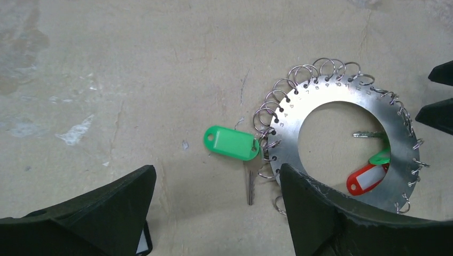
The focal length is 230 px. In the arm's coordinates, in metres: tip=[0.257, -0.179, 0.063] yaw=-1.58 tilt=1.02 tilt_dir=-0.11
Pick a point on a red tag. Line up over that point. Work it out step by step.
Red tag: pixel (368, 178)
Spot straight below the gripper: (210, 169)
Error right in the image ≈ 0.150 m
Error up in the image ≈ -0.008 m
Image right, in the arm's axes = (cos(yaw), sin(yaw)) = (cos(-1.58), sin(-1.58)) = (-0.009, -1.000)
Image up, in the arm's axes = (-sin(yaw), cos(yaw)) = (1.000, -0.009)
Move = error right * image right + error up * image up = 0.150 * (-0.009, -1.000) + (-0.008) * (1.000, -0.009) = (-0.009, -0.150) m
New position = tip + move = (0.257, -0.179) + (-0.009, -0.150) = (0.248, -0.329) m
Distance to move = sqrt((-0.009)^2 + (-0.150)^2) = 0.150 m
Lined up to begin with (within 0.02 m)? 0.150 >= 0.02, so no
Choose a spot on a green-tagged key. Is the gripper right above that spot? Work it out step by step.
Green-tagged key: pixel (231, 143)
Spot straight below the gripper: (210, 169)
Error right in the image ≈ 0.015 m
Error up in the image ≈ 0.022 m
Image right, in the arm's axes = (cos(yaw), sin(yaw)) = (cos(-1.58), sin(-1.58)) = (-0.009, -1.000)
Image up, in the arm's axes = (-sin(yaw), cos(yaw)) = (1.000, -0.009)
Move = error right * image right + error up * image up = 0.015 * (-0.009, -1.000) + 0.022 * (1.000, -0.009) = (0.022, -0.015) m
New position = tip + move = (0.257, -0.179) + (0.022, -0.015) = (0.279, -0.194) m
Distance to move = sqrt(0.022^2 + (-0.015)^2) = 0.027 m
Lined up (within 0.02 m)? 0.027 >= 0.02, so no
